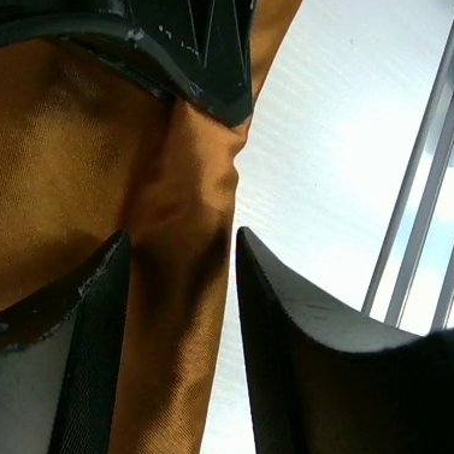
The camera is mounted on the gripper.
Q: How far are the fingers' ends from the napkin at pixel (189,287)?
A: 16 mm.
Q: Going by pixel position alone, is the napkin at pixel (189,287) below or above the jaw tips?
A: Below.
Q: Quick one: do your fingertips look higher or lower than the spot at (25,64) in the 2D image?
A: Lower.
